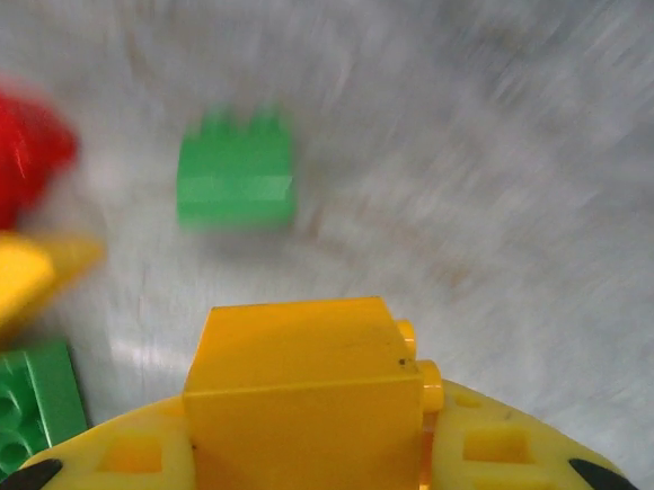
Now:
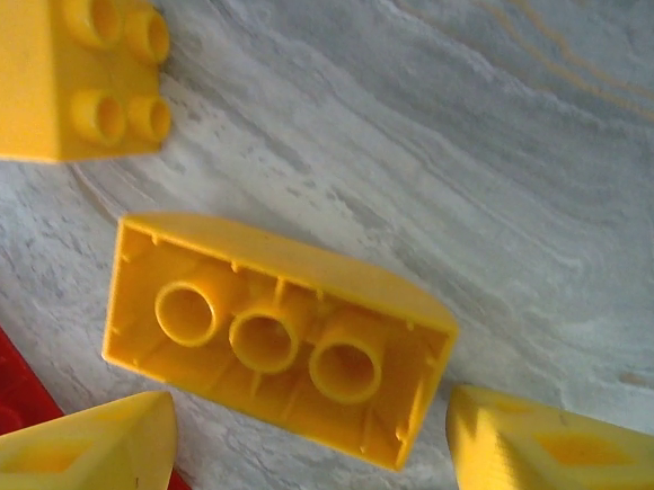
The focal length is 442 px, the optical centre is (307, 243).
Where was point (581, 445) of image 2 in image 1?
on the gripper
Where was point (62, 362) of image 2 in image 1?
out of view
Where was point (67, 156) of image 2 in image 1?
out of view
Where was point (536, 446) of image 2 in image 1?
on the gripper
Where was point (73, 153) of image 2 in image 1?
out of view
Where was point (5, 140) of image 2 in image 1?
out of view
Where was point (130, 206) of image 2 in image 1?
out of view
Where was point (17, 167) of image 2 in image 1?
out of view
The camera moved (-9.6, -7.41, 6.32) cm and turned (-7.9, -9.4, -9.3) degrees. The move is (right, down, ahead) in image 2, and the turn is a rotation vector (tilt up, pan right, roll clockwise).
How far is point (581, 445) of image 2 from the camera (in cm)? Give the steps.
Match in image 1: it moves with the camera, so can't triangulate
Depth by eye ~ 7.1 cm
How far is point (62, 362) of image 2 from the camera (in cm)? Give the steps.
Match in image 1: out of view, so can't triangulate
Depth by eye ~ 12.4 cm
